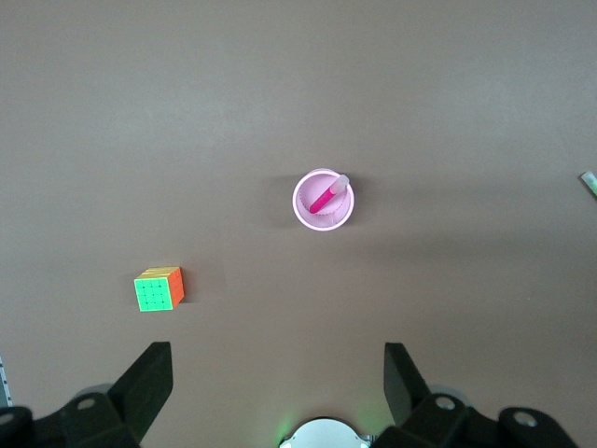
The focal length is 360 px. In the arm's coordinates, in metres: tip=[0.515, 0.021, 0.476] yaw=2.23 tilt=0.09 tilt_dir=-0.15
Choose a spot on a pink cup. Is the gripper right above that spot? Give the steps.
Pink cup: pixel (322, 218)
Spot straight below the gripper: (313, 221)
Offset right in the image ≈ 0.015 m
Offset up in the image ≈ 0.010 m
Image right, in the arm's axes = (cos(yaw), sin(yaw)) = (cos(2.23), sin(2.23)) = (-0.612, 0.790)
Image up, in the arm's axes = (-sin(yaw), cos(yaw)) = (-0.790, -0.612)
Move = offset right × image right + offset up × image up = 0.015 × (-0.612, 0.790) + 0.010 × (-0.790, -0.612) = (-0.017, 0.006) m
New position = tip + move = (0.515, 0.021) + (-0.017, 0.006) = (0.498, 0.027) m
Length of the move = √((-0.017)² + 0.006²) = 0.018 m
Lined up (within 0.02 m)? 0.018 < 0.02, so yes
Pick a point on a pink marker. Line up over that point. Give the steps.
Pink marker: pixel (339, 186)
Spot straight below the gripper: (313, 221)
Offset right in the image ≈ 0.041 m
Offset up in the image ≈ 0.066 m
Image right, in the arm's axes = (cos(yaw), sin(yaw)) = (cos(2.23), sin(2.23)) = (-0.612, 0.790)
Image up, in the arm's axes = (-sin(yaw), cos(yaw)) = (-0.790, -0.612)
Move = offset right × image right + offset up × image up = 0.041 × (-0.612, 0.790) + 0.066 × (-0.790, -0.612) = (-0.077, -0.008) m
New position = tip + move = (0.515, 0.021) + (-0.077, -0.008) = (0.438, 0.013) m
Length of the move = √((-0.077)² + (-0.008)²) = 0.077 m
Lined up already (within 0.02 m)? 0.077 ≥ 0.02, so no
